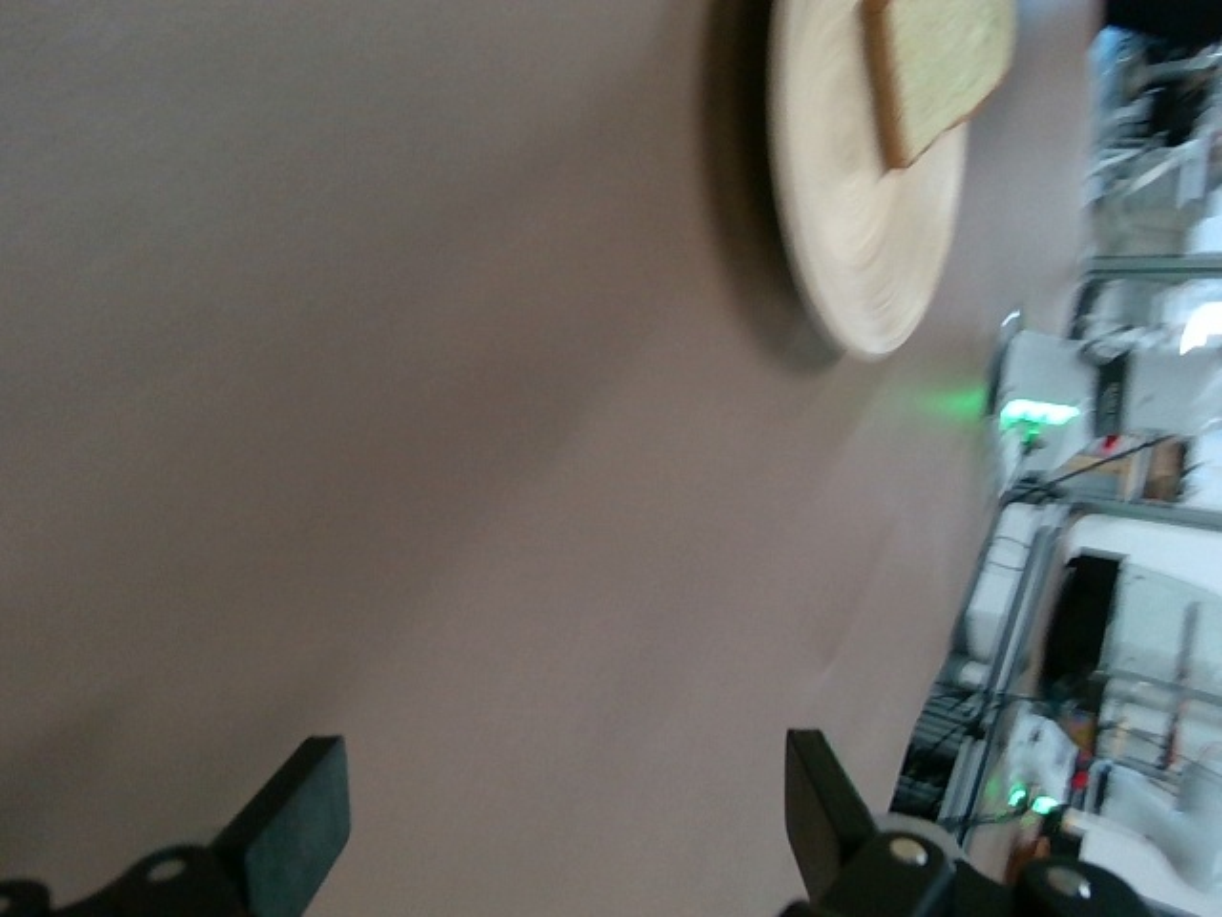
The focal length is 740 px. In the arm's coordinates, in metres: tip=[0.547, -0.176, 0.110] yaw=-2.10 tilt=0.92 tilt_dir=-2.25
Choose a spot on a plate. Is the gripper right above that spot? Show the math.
Plate: at (860, 211)
Going straight down, the gripper lands at: (292, 623)
Error right in the image ≈ 0.409 m
Error up in the image ≈ 0.159 m
Image right, in the arm's axes = (cos(yaw), sin(yaw)) = (cos(-2.10), sin(-2.10)) = (-0.505, -0.863)
Image up, in the arm's axes = (-sin(yaw), cos(yaw)) = (0.863, -0.505)
Move = error right · image right + error up · image up = 0.409 · (-0.505, -0.863) + 0.159 · (0.863, -0.505) = (-0.069, -0.433) m
Target = tip + move = (0.547, -0.176) + (-0.069, -0.433) = (0.478, -0.609) m
Length of the move = √((-0.069)² + (-0.433)²) = 0.438 m
Lined up (within 0.02 m)? 0.438 ≥ 0.02, so no
